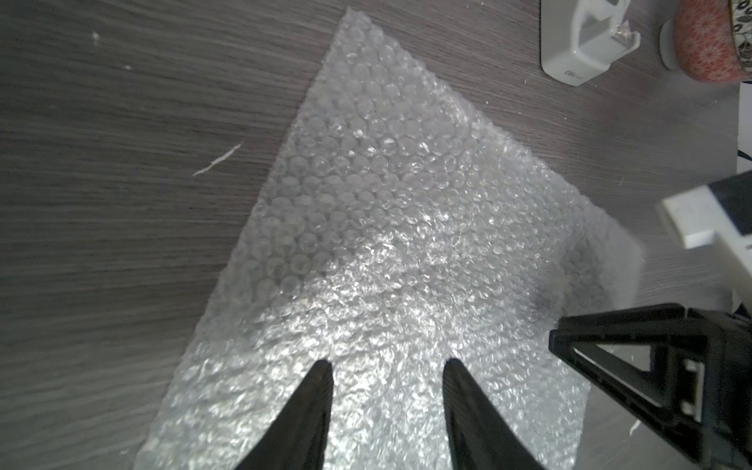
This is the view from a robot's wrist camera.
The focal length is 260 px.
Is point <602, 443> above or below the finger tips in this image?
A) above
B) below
B)

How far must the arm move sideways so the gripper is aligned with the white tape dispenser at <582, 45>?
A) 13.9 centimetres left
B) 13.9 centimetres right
B)

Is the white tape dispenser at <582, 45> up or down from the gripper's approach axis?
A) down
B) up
B)

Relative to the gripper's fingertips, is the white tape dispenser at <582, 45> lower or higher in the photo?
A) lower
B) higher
B)

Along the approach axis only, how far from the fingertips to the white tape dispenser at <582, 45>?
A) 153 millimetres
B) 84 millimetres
A)

